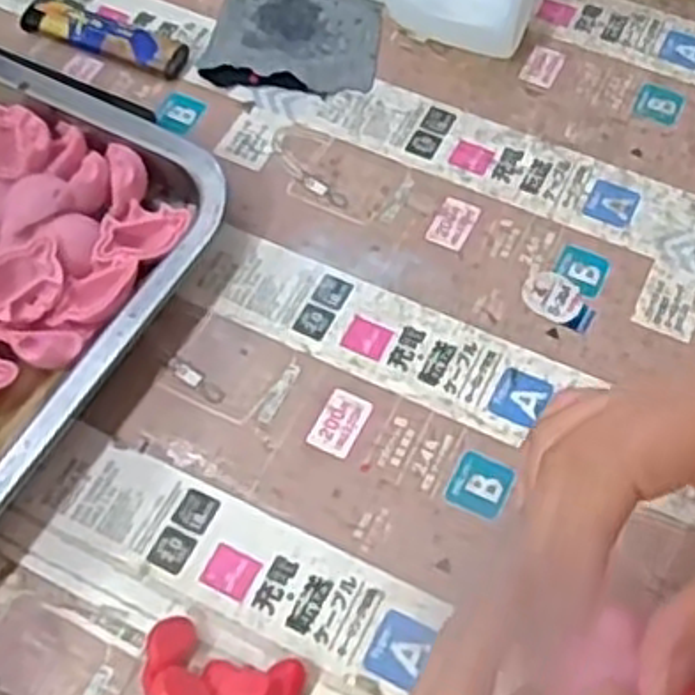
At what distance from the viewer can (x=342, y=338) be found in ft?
1.322

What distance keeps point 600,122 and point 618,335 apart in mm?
105

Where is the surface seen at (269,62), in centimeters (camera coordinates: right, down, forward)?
(-3.5, -12.9, 46.1)

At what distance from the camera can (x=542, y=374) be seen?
1.280 feet

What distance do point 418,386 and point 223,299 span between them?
0.085 metres

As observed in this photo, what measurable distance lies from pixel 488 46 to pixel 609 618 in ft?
0.946

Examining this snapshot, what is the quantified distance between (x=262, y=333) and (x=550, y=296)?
113 millimetres

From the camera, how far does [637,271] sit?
15.92 inches

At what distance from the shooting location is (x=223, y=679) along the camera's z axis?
0.345m

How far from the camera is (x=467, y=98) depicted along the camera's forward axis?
45.1 cm

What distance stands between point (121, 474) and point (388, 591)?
0.341ft

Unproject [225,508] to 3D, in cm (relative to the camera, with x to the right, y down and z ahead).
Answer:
(-4.1, 5.4, 37.8)

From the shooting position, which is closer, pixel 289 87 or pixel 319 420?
pixel 319 420

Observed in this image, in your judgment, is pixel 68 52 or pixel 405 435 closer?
pixel 405 435

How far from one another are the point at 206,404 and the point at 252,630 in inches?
3.27

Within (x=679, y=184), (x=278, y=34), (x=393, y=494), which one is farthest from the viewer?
(x=278, y=34)

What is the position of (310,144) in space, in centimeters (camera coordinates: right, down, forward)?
(-1.6, -8.9, 44.8)

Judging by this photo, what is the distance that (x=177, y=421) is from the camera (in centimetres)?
39.4

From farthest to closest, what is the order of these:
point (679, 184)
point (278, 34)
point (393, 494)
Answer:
point (278, 34) → point (679, 184) → point (393, 494)

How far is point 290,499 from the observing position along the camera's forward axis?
0.377 m

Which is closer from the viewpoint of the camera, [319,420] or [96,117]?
[319,420]

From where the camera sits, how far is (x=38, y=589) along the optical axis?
0.371 metres

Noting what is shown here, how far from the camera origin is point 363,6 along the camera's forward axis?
0.473 meters
